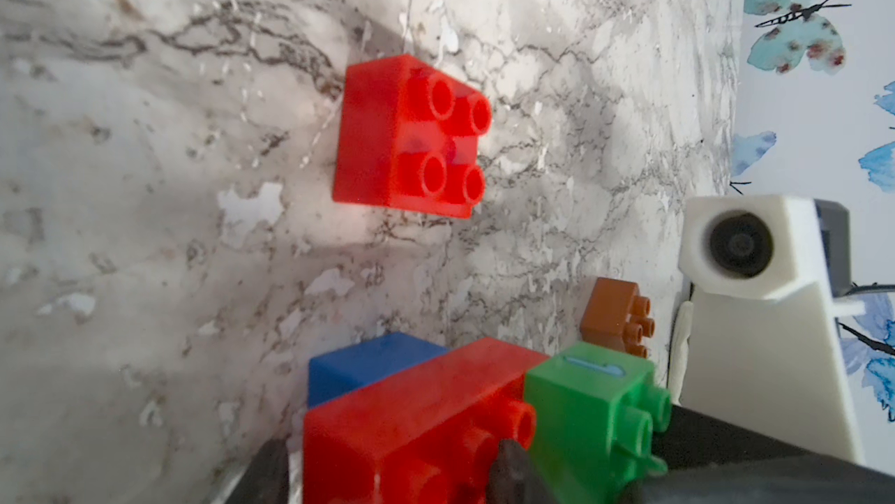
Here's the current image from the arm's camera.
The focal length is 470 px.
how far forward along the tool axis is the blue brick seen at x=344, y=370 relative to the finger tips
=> 10 millimeters
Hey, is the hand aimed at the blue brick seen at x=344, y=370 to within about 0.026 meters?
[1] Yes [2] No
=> 1
